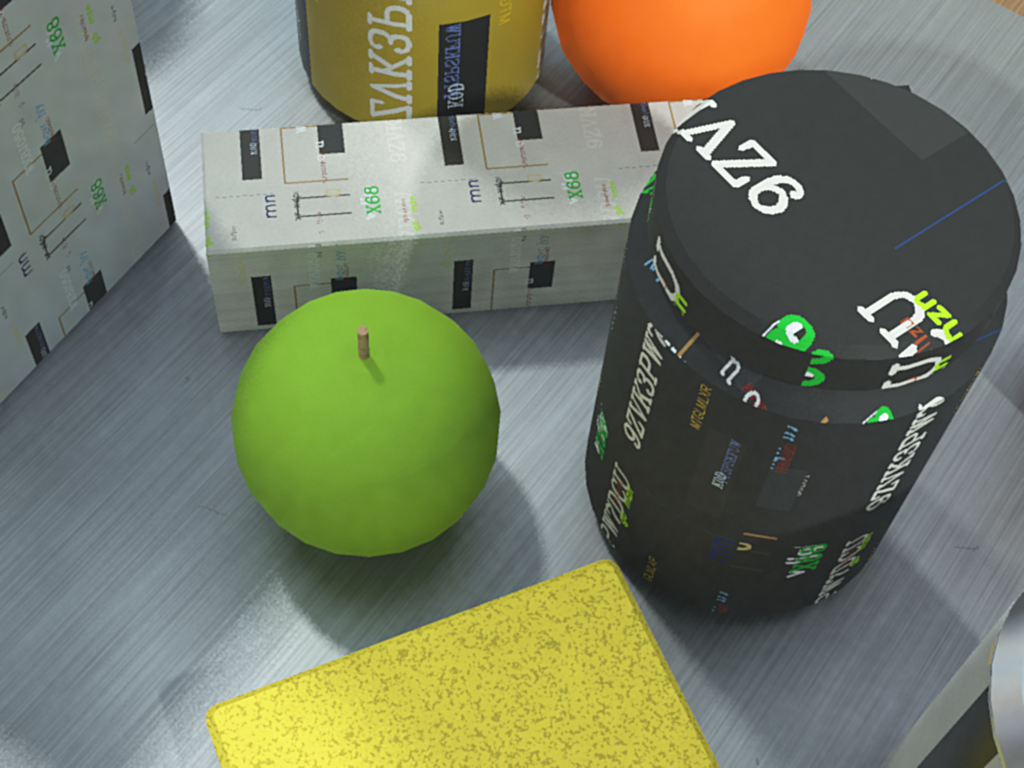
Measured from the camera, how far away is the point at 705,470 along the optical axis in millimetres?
328

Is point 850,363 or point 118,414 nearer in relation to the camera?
point 850,363

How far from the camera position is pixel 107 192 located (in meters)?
0.40

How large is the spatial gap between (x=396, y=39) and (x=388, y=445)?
13.4cm

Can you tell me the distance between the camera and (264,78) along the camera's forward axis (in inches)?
18.56

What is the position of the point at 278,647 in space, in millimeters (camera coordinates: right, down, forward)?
(-57, 64, 374)

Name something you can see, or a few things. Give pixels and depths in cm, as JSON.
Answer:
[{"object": "jar", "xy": [793, 334], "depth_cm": 28.6}]

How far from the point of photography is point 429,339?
0.36 metres

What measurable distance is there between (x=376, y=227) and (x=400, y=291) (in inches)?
0.97

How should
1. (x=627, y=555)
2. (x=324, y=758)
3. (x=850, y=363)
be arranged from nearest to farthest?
(x=850, y=363), (x=324, y=758), (x=627, y=555)

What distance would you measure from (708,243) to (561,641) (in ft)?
0.35

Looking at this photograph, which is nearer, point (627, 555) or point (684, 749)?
point (684, 749)

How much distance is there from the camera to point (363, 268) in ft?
1.33

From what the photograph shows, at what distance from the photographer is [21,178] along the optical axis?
14.33 inches

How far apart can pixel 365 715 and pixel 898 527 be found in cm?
15.1

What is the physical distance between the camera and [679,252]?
0.971 feet

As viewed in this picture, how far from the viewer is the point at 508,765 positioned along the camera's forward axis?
1.100ft

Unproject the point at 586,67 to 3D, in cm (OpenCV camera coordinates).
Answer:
(2.1, -9.1, 44.2)
